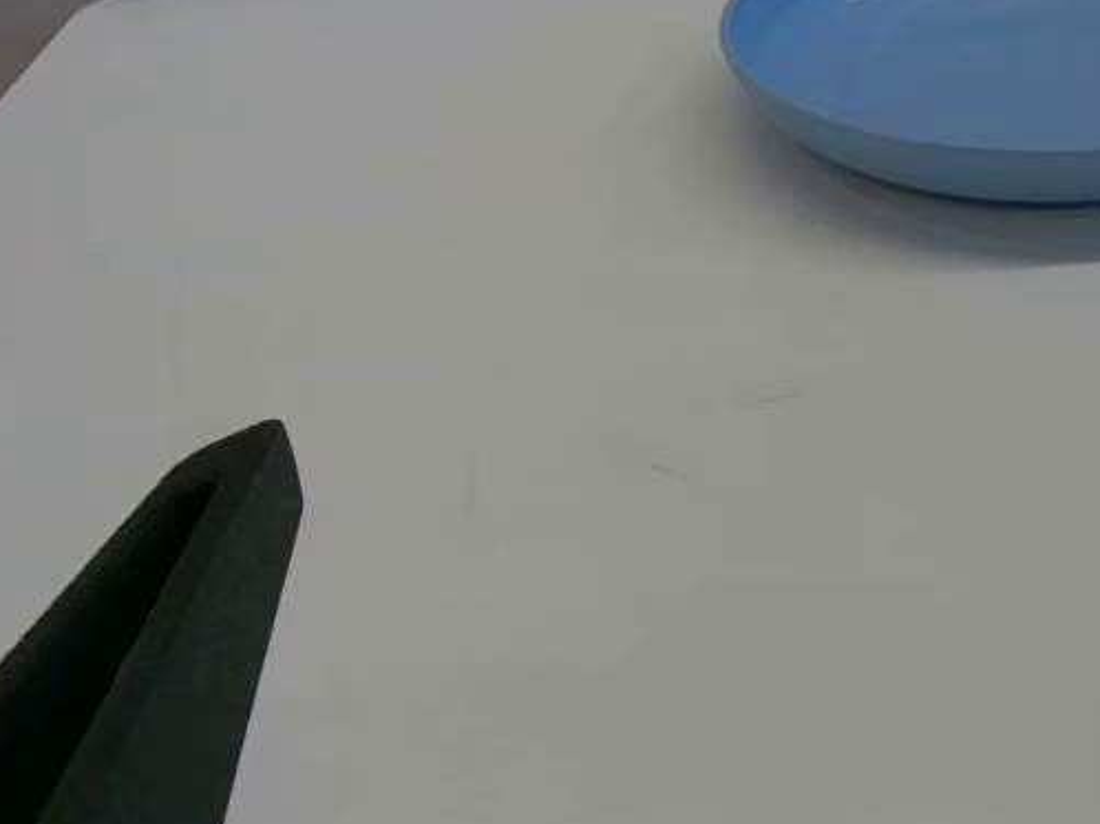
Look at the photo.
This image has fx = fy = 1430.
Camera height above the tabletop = 19.7 cm.
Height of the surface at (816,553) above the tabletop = 0.0 cm.
